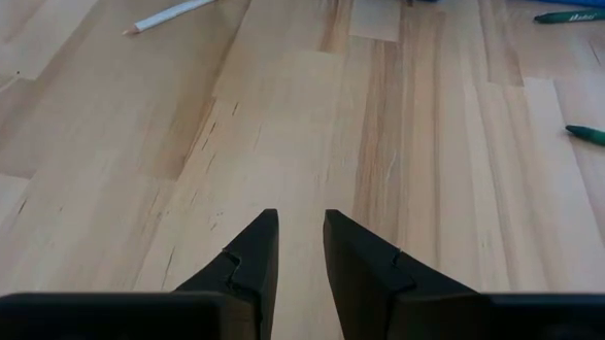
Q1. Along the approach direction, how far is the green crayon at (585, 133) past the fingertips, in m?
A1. Around 0.124 meters forward.

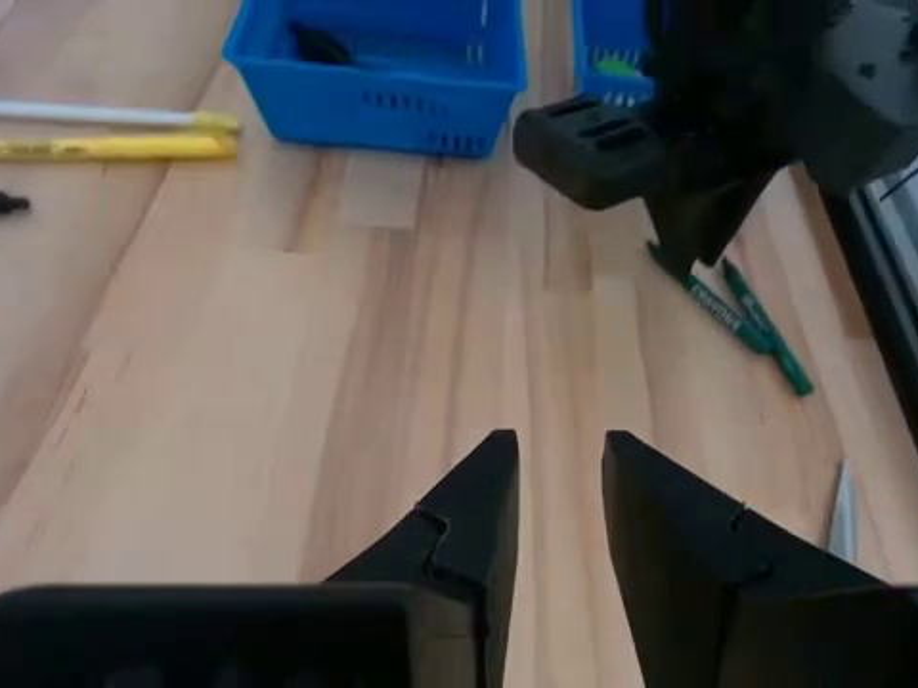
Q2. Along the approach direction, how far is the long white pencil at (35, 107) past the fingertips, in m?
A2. Around 0.267 meters forward.

